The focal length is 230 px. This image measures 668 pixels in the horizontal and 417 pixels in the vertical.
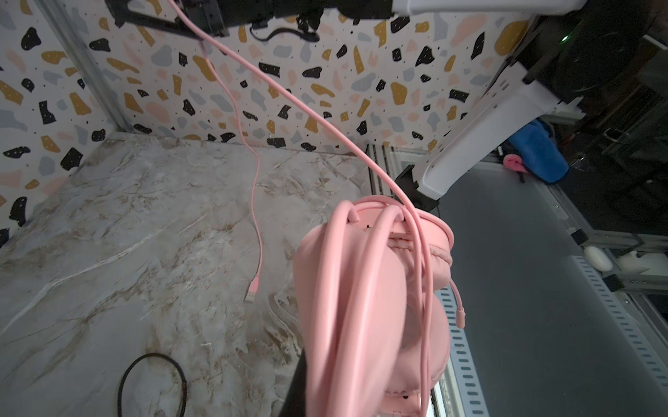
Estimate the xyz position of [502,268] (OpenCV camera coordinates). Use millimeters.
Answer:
(392, 103, 527)

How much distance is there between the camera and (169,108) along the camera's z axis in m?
0.661

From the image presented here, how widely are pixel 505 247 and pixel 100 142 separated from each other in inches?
42.46

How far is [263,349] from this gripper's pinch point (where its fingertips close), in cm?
33.7

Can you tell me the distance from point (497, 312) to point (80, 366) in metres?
0.709

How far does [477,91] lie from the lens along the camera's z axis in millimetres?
628

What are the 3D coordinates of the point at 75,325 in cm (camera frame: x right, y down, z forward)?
(-40.2, 15.7, 36.9)

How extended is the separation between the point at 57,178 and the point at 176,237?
1.111 ft

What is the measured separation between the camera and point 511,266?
1.756ft

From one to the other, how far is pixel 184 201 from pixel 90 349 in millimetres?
285

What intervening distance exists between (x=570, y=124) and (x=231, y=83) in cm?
133.5

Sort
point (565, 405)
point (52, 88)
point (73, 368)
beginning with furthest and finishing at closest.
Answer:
point (52, 88), point (565, 405), point (73, 368)

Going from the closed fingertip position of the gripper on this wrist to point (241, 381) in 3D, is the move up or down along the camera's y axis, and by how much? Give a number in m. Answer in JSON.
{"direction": "down", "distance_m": 0.177}

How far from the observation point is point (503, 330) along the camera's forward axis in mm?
444

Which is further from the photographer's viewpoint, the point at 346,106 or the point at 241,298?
the point at 346,106

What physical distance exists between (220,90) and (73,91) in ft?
1.065

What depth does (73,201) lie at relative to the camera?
0.499 meters

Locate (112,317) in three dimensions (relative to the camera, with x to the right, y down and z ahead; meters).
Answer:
(-0.354, 0.149, 0.381)

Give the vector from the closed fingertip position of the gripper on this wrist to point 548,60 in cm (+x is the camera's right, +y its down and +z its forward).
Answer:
(24.0, -21.4, 16.2)

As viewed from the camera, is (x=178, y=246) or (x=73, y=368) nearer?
(x=73, y=368)

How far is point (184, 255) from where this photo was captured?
1.494 feet

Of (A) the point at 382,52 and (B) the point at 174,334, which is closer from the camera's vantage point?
(B) the point at 174,334

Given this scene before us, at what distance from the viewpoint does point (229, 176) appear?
59.1 cm

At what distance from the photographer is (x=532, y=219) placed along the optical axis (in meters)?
0.633

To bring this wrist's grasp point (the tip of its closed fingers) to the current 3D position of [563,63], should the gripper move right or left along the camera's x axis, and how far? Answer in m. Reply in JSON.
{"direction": "right", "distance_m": 0.243}

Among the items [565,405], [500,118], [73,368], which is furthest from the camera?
[565,405]

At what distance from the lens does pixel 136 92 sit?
0.629m
